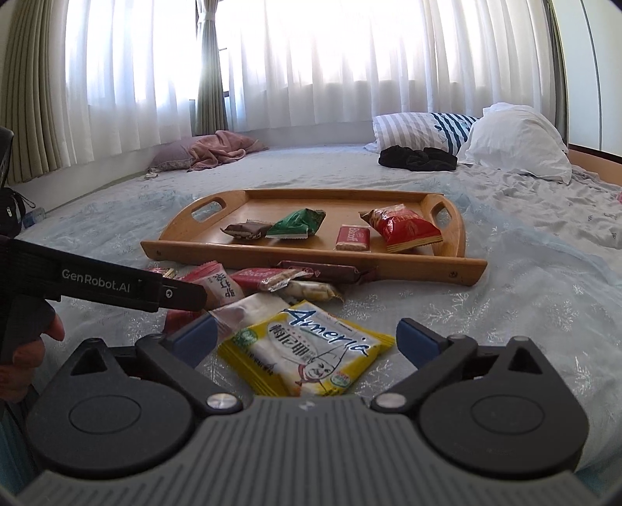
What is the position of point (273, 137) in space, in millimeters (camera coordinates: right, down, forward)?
(-232, -734, 1828)

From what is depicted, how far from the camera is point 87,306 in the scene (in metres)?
0.225

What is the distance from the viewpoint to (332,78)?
1.578m

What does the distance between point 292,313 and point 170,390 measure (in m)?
0.125

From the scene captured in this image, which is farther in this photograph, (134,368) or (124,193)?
(124,193)

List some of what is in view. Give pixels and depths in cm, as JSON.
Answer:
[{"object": "yellow packet", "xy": [307, 354], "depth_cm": 14.8}]

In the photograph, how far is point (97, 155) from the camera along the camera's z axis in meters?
1.002

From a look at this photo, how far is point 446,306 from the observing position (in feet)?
0.668

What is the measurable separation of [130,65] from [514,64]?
7.124 feet

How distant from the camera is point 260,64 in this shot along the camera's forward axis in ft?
5.313

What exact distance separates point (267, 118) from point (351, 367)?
75.06 inches

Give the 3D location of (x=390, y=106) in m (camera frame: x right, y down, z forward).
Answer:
(0.494, -0.857, 1.553)

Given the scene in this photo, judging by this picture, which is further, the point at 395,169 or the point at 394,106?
the point at 394,106

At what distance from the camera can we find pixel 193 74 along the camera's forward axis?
1556 mm

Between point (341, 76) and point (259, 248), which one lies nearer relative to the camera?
point (259, 248)

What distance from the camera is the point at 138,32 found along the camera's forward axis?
40.11 inches

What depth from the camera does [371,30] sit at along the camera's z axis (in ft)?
4.502

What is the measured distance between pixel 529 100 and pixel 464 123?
26.55 inches
